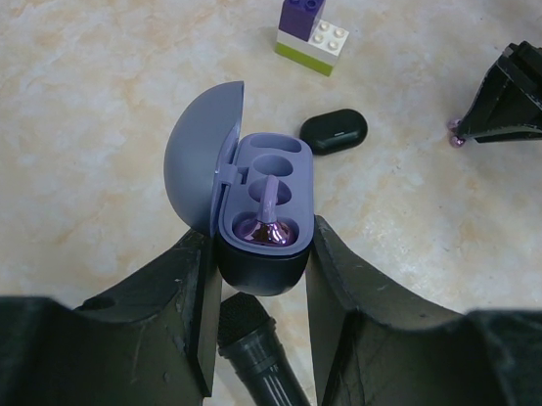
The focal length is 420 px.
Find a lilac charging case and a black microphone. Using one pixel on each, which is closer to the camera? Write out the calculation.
Lilac charging case: pixel (219, 168), depth ≈ 12.5 cm
Black microphone: pixel (250, 347), depth ≈ 31.3 cm
Comparison: 12.5 < 31.3
Answer: lilac charging case
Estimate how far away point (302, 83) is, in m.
0.439
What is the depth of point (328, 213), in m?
0.395
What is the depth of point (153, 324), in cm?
6.0
